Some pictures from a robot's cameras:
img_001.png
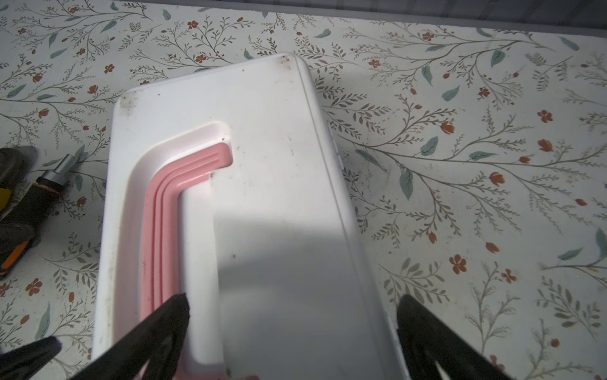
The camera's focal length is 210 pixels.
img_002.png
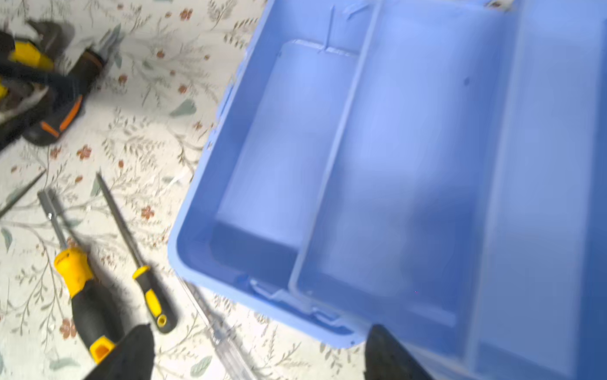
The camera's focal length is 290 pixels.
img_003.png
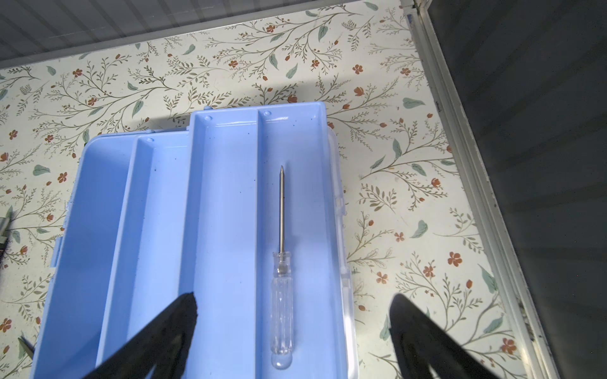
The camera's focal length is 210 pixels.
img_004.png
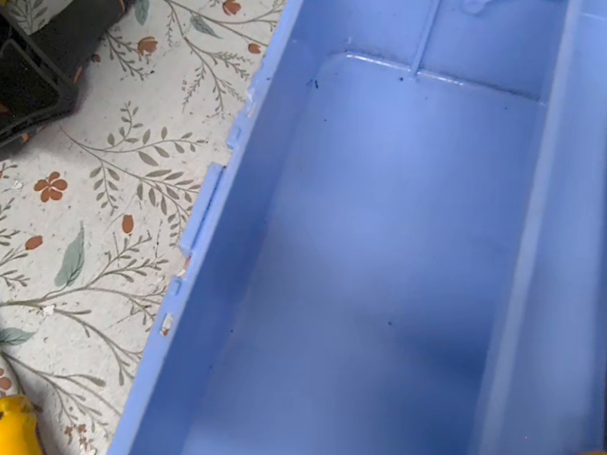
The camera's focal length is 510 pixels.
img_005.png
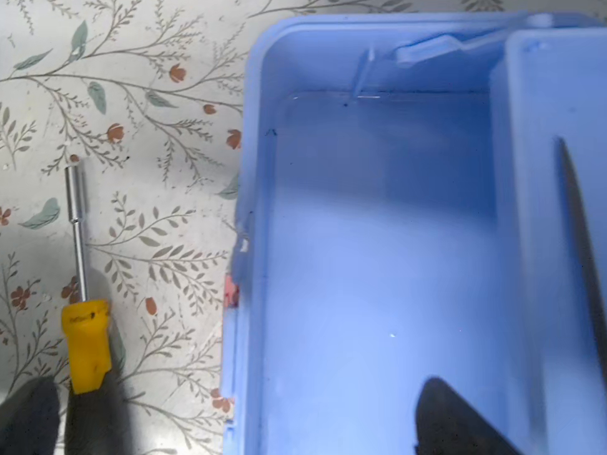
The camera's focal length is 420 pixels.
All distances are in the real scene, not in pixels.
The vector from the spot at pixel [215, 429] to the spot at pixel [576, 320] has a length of 7.0 in.
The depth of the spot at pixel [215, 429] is 9.6 in.
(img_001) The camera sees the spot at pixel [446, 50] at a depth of 11.8 in.
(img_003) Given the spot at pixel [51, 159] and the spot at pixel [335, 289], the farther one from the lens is the spot at pixel [51, 159].
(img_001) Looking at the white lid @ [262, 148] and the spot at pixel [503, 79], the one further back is the spot at pixel [503, 79].
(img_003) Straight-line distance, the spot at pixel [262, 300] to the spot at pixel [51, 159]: 17.4 in.
